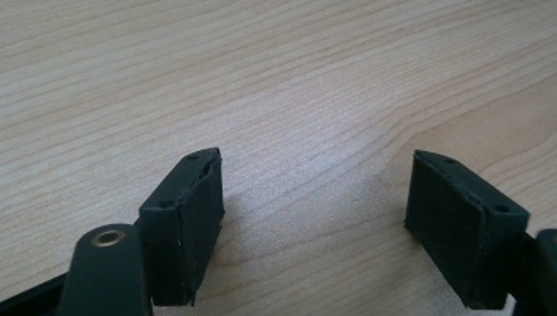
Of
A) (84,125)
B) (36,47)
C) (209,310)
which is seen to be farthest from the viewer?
(36,47)

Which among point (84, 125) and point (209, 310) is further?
point (84, 125)

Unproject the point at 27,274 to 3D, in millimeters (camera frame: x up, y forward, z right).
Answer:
(-34, 99, -73)

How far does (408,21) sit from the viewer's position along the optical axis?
15.3cm

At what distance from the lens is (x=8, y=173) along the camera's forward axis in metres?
0.115

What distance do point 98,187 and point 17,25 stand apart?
0.323 ft

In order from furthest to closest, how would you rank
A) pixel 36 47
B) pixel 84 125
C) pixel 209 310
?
1. pixel 36 47
2. pixel 84 125
3. pixel 209 310

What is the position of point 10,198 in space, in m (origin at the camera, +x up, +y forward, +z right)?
(-0.013, 0.111, -0.088)

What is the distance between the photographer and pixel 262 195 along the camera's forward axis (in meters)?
0.111

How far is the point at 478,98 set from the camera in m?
0.130

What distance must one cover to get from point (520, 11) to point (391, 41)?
0.223 ft

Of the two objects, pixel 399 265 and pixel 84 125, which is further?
pixel 84 125

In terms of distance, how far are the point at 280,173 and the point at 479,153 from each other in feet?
0.233

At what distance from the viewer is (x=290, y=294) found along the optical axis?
9.6cm

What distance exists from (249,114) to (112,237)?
0.071m

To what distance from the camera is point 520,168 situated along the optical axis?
11.5 centimetres

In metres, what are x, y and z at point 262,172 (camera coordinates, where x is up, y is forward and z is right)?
(-0.005, 0.115, -0.005)

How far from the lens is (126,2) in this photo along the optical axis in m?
0.160

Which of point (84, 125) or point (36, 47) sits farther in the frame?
point (36, 47)

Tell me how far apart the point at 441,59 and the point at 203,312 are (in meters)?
0.132

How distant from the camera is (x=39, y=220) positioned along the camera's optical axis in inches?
4.22

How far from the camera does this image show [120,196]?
0.111 meters

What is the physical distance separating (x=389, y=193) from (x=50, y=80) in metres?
0.138
